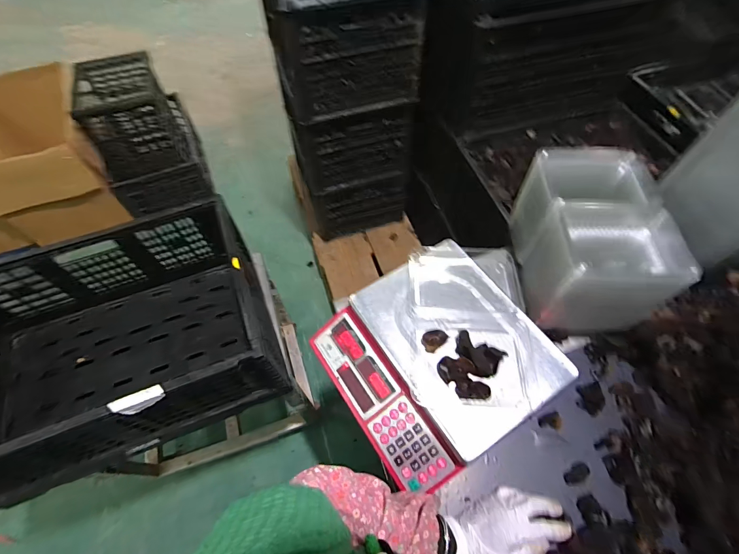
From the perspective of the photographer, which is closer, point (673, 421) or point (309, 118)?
point (673, 421)

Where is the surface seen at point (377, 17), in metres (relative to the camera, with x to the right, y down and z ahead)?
(0.020, -0.630, 0.898)

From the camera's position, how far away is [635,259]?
22.42 inches

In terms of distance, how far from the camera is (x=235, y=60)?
7.708 feet

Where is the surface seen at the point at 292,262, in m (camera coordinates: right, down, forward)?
(-0.349, -0.064, 1.679)

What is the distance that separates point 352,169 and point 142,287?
2.420 feet

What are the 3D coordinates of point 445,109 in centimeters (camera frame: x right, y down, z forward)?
(21.8, -48.1, 106.1)

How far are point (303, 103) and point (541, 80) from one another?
642 millimetres

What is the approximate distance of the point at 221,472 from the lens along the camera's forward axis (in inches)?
49.51

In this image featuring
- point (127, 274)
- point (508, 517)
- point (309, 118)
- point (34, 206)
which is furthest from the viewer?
point (34, 206)

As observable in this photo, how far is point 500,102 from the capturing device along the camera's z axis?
0.99 metres

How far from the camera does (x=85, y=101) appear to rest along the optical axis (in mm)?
1418

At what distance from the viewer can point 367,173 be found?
1318 mm

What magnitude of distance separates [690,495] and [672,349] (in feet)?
0.68

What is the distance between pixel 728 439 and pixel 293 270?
1.44m

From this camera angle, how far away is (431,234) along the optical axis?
1.41 m

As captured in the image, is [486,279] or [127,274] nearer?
[486,279]

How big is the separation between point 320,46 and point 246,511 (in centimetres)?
95.9

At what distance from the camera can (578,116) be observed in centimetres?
106.7

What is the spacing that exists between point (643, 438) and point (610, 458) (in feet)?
0.20

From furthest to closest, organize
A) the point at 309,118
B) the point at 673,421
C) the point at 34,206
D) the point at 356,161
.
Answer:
the point at 34,206 > the point at 356,161 > the point at 309,118 > the point at 673,421

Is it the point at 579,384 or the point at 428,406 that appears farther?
the point at 579,384

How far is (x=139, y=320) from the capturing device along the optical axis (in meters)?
0.91
